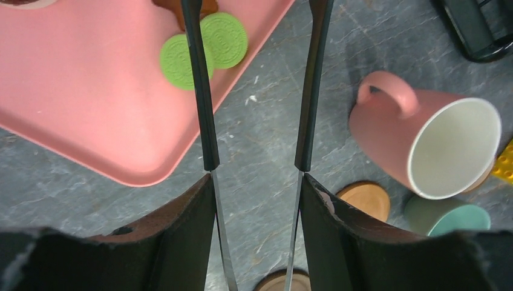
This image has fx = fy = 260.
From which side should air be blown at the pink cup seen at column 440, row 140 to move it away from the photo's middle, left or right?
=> Left
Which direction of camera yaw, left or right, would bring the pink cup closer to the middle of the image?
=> Right
